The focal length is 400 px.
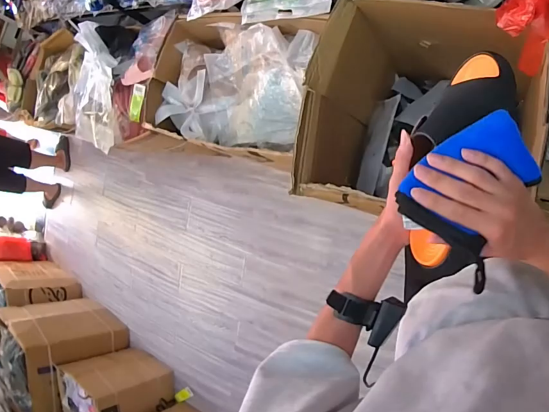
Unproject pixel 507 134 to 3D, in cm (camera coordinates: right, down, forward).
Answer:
(23.4, -7.0, 34.3)

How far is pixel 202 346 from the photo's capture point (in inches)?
83.01

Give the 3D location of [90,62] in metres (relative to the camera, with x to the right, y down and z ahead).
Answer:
(-0.862, -0.568, 1.537)

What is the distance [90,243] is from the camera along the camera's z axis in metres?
2.610

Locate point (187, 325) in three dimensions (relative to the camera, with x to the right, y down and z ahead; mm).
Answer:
(-521, 662, 2119)

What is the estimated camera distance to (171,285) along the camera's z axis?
7.206 feet

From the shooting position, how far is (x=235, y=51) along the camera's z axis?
1.241 metres

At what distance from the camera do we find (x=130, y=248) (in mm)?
2391

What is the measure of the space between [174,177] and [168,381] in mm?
1173

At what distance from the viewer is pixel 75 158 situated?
2.800 m

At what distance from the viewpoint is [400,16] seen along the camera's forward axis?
0.849 meters

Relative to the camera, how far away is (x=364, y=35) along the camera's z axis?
3.113 ft

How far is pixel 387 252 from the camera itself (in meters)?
0.489
